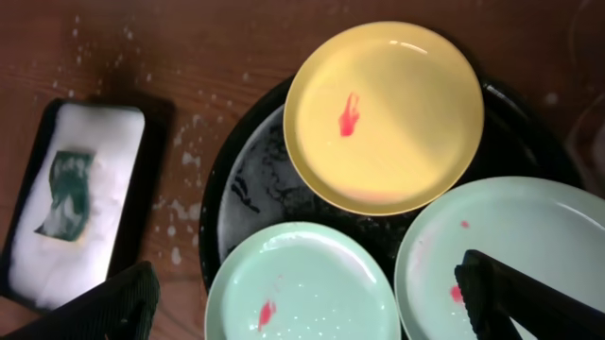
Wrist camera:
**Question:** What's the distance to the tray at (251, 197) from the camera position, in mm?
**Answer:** 349 mm

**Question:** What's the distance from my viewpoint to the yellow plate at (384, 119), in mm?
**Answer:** 305 mm

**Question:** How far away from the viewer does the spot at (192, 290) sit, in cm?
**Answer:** 35.8 cm

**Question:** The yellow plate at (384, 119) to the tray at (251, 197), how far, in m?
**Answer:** 0.167 m

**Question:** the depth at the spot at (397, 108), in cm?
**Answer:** 30.2 cm

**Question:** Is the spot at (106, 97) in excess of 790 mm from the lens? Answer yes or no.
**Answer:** no

